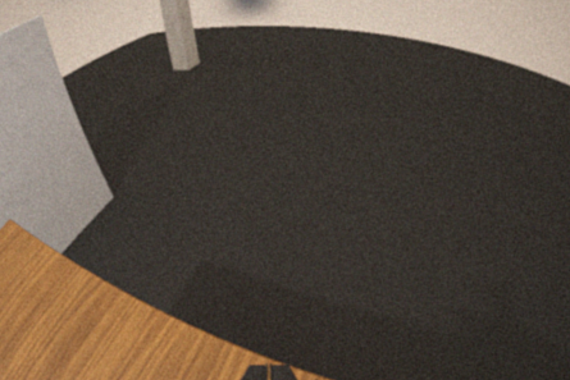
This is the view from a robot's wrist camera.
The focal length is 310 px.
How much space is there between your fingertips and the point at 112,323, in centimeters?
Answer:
About 24.6 cm.
